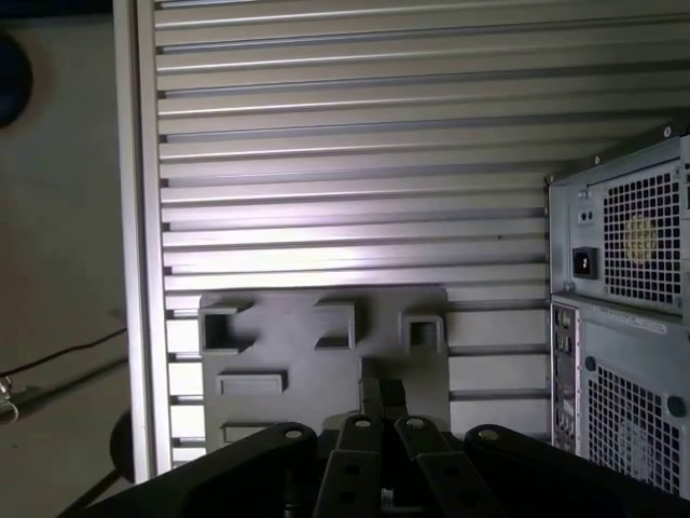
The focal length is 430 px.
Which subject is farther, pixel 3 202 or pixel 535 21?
pixel 3 202

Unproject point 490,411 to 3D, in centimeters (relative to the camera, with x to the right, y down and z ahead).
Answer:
(12.7, 13.0, 37.2)

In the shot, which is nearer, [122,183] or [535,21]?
[535,21]

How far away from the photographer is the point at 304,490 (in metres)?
0.108

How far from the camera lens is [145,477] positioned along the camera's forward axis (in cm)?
39.1

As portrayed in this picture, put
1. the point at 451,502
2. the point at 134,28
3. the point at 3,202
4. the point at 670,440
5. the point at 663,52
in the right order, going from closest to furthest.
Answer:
the point at 451,502 → the point at 670,440 → the point at 663,52 → the point at 134,28 → the point at 3,202

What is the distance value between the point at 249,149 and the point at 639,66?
0.339 meters

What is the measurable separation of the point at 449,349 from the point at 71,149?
1308mm

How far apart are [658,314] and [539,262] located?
0.134 m

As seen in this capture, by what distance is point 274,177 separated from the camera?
14.90 inches

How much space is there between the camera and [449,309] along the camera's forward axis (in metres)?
0.373

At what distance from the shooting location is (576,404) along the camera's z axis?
1.030ft

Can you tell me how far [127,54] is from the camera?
38.1cm

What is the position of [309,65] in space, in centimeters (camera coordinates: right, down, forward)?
(-3.1, -17.4, 37.3)

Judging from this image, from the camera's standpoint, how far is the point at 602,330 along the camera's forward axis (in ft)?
0.919

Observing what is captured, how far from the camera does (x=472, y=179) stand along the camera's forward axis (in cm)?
36.6

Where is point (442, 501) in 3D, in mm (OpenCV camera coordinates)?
(18, 44, 78)

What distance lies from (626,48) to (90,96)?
1.353 m

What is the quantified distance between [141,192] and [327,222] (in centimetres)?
17.7

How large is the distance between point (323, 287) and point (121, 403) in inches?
45.18

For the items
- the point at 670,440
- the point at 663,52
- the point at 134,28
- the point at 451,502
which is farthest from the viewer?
the point at 134,28

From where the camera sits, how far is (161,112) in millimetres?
384
